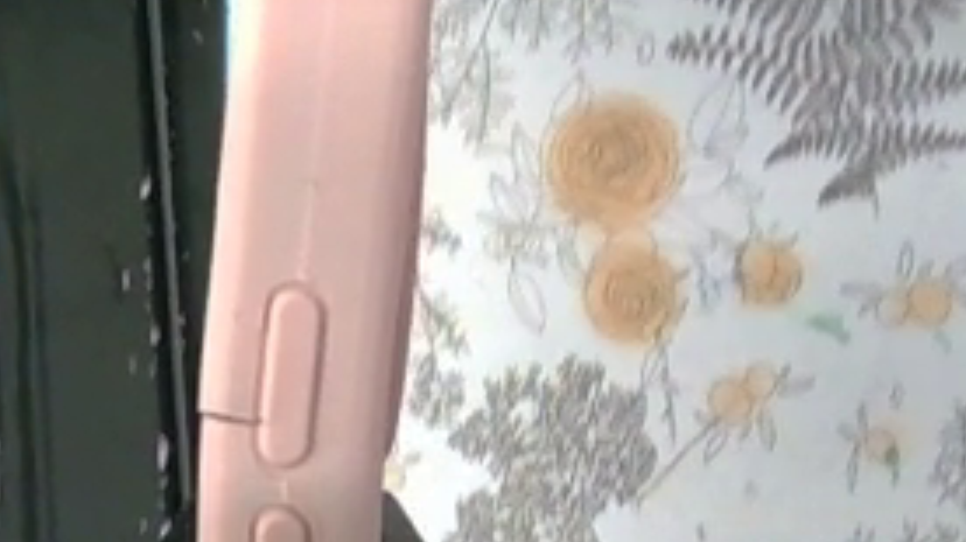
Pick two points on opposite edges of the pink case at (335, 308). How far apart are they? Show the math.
Actual size ≈ 1.2 cm
Edge pixels: (211, 298), (406, 314)
Size in the image = √((406 − 211)² + (314 − 298)²) = 196 px
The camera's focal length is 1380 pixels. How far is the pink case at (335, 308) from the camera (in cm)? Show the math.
Distance = focal length × actual size ÷ size in the image = 1380 × 1.2 ÷ 196 = 8.4 cm
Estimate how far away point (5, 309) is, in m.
0.460
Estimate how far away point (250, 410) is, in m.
0.086
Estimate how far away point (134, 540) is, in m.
0.440
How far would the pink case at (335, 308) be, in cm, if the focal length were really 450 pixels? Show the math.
Distance = focal length × actual size ÷ size in the image = 450 × 1.2 ÷ 196 = 2.8 cm
